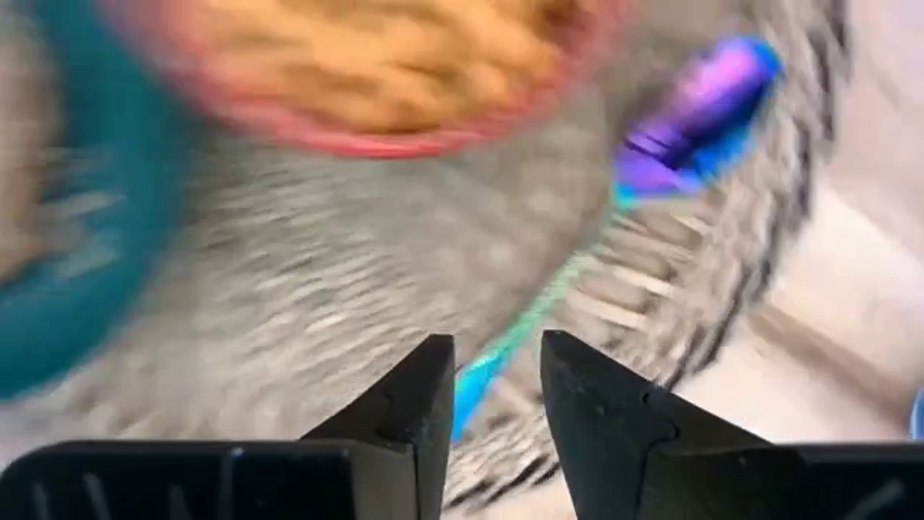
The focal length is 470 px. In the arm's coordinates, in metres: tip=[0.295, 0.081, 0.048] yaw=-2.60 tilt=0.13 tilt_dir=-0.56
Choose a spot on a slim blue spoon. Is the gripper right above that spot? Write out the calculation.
Slim blue spoon: pixel (634, 159)
Where the gripper would land: (499, 279)
Offset right in the picture ≈ 0.042 m
Offset up in the picture ≈ 0.040 m
Picture right, in the arm's axes = (cos(yaw), sin(yaw)) = (cos(-2.60), sin(-2.60)) = (-0.857, -0.516)
Picture up, in the arm's axes = (-sin(yaw), cos(yaw)) = (0.516, -0.857)
Move = offset right · picture right + offset up · picture up = 0.042 · (-0.857, -0.516) + 0.040 · (0.516, -0.857) = (-0.015, -0.056) m
Goal = tip + move = (0.295, 0.081) + (-0.015, -0.056) = (0.280, 0.025) m
Distance to move = √((-0.015)² + (-0.056)²) = 0.058 m
Lined up (within 0.02 m)? 0.058 ≥ 0.02, so no
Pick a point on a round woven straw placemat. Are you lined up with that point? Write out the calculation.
Round woven straw placemat: pixel (289, 275)
Where the gripper would land: (499, 279)
Offset right in the picture ≈ -0.074 m
Offset up in the picture ≈ 0.001 m
Picture right, in the arm's axes = (cos(yaw), sin(yaw)) = (cos(-2.60), sin(-2.60)) = (-0.857, -0.516)
Picture up, in the arm's axes = (-sin(yaw), cos(yaw)) = (0.516, -0.857)
Move = offset right · picture right + offset up · picture up = -0.074 · (-0.857, -0.516) + 0.001 · (0.516, -0.857) = (0.064, 0.037) m
Goal = tip + move = (0.295, 0.081) + (0.064, 0.037) = (0.359, 0.118) m
Distance to move = √(0.064² + 0.037²) = 0.074 m
Lined up (within 0.02 m)? 0.074 ≥ 0.02, so no
